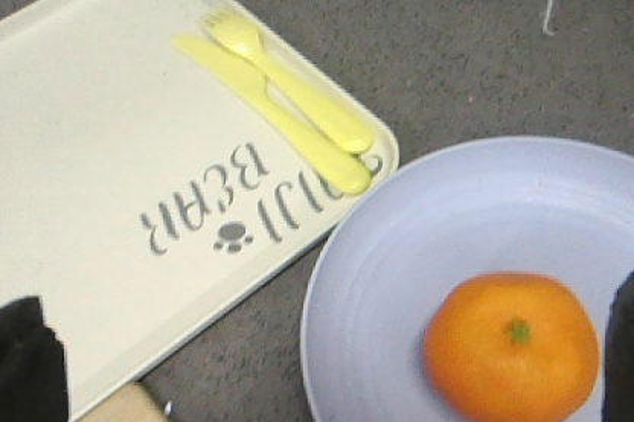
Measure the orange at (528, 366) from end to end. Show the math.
Actual span: about 6.8 cm
Endpoints: (453, 290), (573, 411)
Span in pixels = sqrt((573 - 453)^2 + (411 - 290)^2) = 170 px
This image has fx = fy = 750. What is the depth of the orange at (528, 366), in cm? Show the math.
Depth = focal length * actual span / span in pixels = 750 * 6.8 / 170 = 30.0 cm
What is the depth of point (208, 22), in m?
0.487
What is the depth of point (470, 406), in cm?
30.7
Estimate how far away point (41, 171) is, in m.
0.434
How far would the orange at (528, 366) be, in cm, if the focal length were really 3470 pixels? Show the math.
Depth = focal length * actual span / span in pixels = 3470 * 6.8 / 170 = 138.8 cm
